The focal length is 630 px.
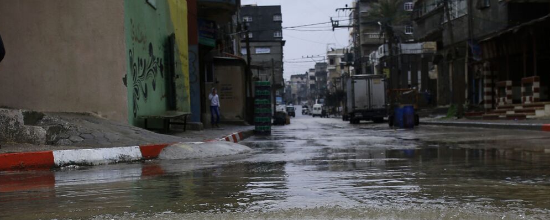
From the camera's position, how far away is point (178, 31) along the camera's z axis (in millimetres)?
20928

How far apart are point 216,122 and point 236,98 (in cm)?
725

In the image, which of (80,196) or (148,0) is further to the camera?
(148,0)

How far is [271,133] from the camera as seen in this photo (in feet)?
65.9

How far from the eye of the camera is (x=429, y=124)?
26.8 meters

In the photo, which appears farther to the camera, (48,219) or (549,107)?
(549,107)

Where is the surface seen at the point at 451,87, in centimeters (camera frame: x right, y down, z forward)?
(1108, -141, 3996)

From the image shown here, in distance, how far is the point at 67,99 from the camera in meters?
12.7

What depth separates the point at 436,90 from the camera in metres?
46.5

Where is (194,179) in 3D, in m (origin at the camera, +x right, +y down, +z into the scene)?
(-0.74, 0.64, 5.76)

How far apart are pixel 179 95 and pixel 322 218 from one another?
56.3ft

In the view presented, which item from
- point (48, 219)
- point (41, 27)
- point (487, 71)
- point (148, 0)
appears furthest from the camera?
point (487, 71)

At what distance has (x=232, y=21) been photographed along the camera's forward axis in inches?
1829

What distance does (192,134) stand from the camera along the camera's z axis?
16.3 metres

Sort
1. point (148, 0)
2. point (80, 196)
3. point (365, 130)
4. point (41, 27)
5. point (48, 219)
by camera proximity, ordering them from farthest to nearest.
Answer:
1. point (365, 130)
2. point (148, 0)
3. point (41, 27)
4. point (80, 196)
5. point (48, 219)

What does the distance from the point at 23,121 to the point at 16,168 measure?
83.1 inches

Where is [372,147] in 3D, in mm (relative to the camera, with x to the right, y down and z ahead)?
(1604, 632, 10394)

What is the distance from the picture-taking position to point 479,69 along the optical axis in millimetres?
33608

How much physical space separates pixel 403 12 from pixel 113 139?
51.0 meters

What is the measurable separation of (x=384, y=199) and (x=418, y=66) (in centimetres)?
5273

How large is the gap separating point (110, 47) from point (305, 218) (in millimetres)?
10171

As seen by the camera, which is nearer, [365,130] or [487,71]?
[365,130]

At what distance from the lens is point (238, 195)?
4418mm
